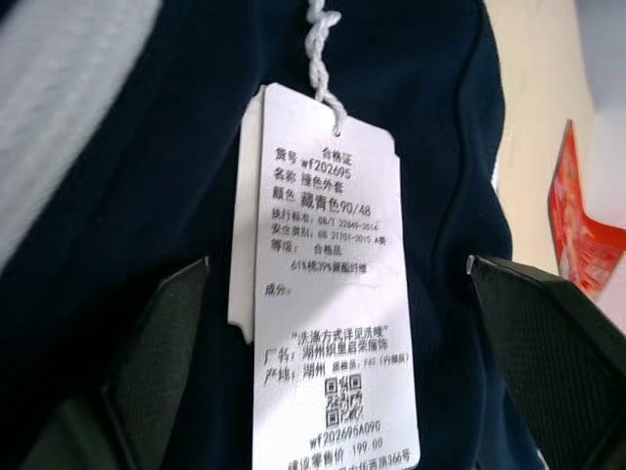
Operator: Is point 194,277 nearer the camera than point 413,329, or is it the reverse?
Robot: Point 194,277.
Operator: Camera-to-point 424,217 range? Use centimeters.
Robot: 14.0 centimetres.
Operator: Judging by depth only, is point 373,265 nearer to the viewer than point 479,264?
Robot: No.
Operator: What distance separates the tag seen at 334,323 from the camera? Use centimeters.
Robot: 10.9 centimetres.
Operator: From this vantage point, how far off is point 371,179? Use centimeters.
Robot: 12.9 centimetres.
Operator: Point 371,179 to the tag seen at 334,323, how far? Use centimeters.
Robot: 4.9 centimetres.
Operator: distance camera point 329,100
Use centimeters.
Robot: 11.0 centimetres.
Operator: How long would a straight line from point 424,217 to point 373,265 be? Use centimeters.
Robot: 2.9 centimetres.
